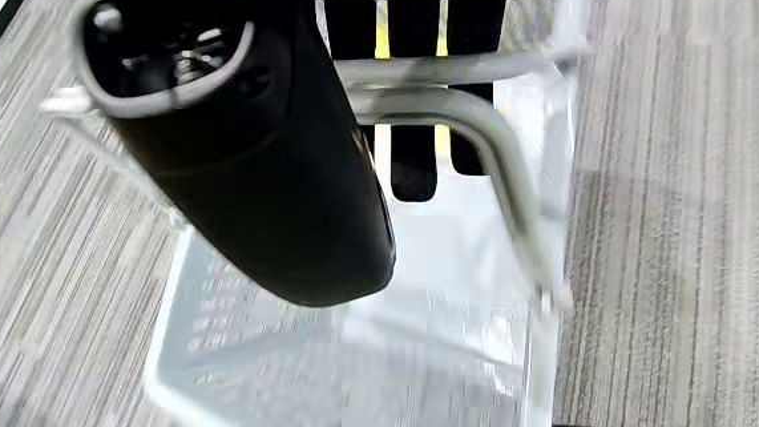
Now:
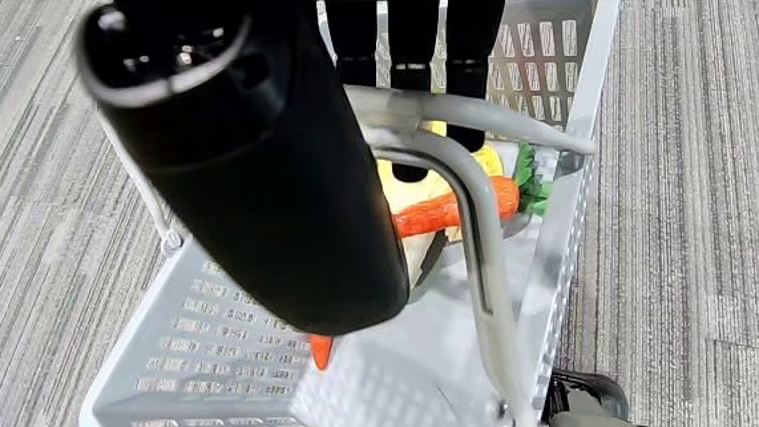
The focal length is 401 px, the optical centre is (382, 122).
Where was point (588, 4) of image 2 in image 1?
moved
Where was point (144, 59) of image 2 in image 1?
on the gripper
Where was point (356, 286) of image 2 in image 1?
on the gripper
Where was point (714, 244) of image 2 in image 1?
out of view
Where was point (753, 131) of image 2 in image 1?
out of view
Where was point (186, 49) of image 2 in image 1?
on the gripper
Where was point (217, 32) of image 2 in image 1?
on the gripper
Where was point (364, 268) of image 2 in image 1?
on the gripper
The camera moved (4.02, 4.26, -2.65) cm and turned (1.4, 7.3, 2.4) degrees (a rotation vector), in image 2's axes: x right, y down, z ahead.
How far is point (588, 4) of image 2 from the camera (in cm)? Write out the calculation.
Same point in image 1: it moved, so can't triangulate
Estimated depth ≈ 32.2 cm
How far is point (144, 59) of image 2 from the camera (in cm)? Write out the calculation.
Same point in image 1: it moves with the camera, so can't triangulate
Estimated depth ≈ 5.8 cm
